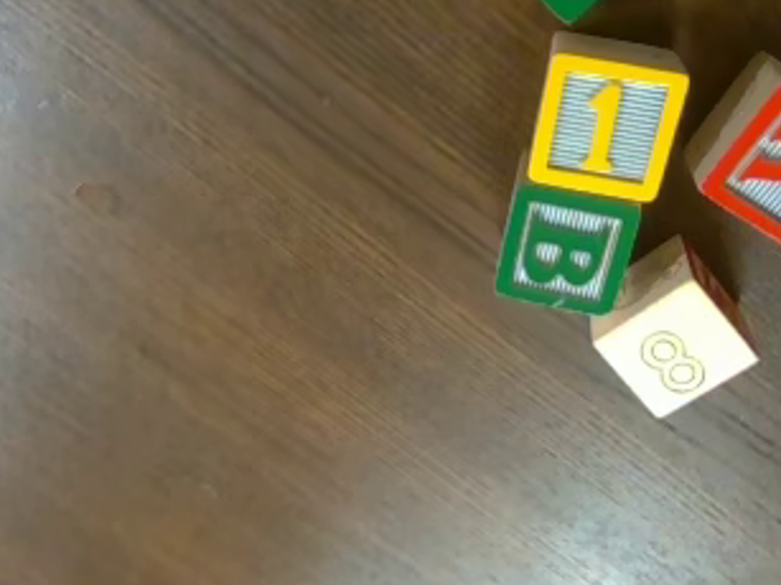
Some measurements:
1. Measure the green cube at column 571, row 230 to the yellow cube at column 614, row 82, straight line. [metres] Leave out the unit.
0.035
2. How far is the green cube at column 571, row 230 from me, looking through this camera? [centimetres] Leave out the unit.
19.7
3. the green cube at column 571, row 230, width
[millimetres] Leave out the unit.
30
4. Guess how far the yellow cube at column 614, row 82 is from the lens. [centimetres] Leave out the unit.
17.9
